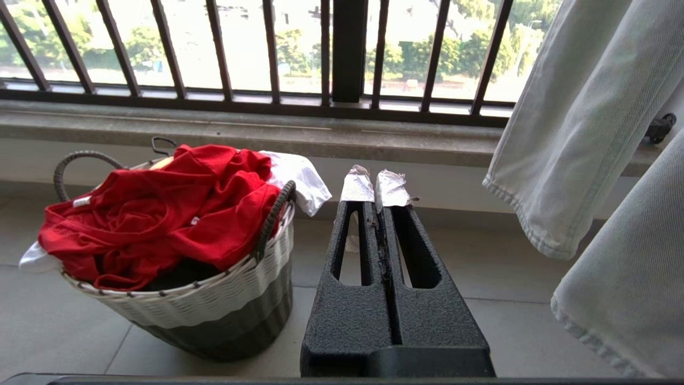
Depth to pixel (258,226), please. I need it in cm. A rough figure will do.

50 centimetres

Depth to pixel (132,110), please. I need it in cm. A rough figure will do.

99 centimetres

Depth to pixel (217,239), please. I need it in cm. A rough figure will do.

50 centimetres

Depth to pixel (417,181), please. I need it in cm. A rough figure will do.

92 centimetres

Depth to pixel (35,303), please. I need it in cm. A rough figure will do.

86 centimetres

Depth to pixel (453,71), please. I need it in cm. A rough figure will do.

88 centimetres

